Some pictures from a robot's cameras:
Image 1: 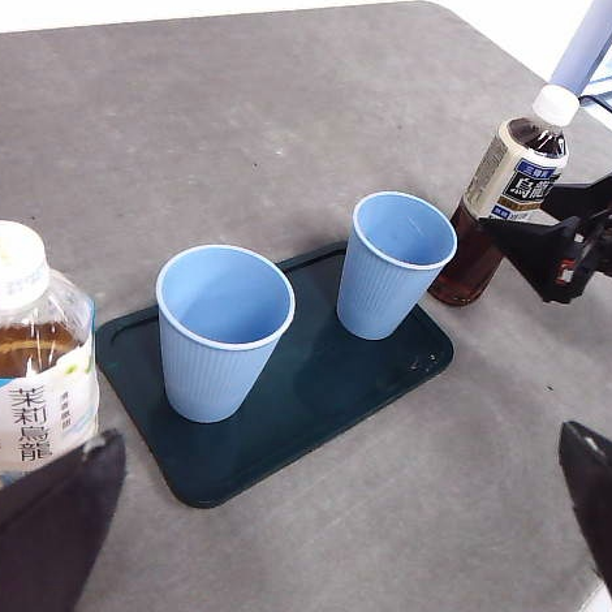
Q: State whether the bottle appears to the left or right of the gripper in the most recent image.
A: left
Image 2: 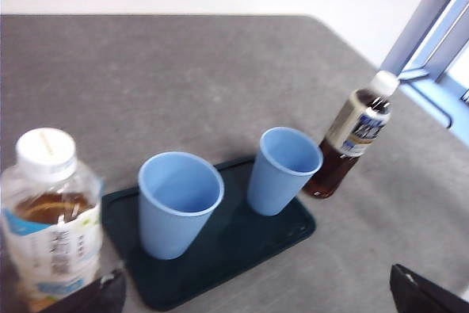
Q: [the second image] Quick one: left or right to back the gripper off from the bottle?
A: left
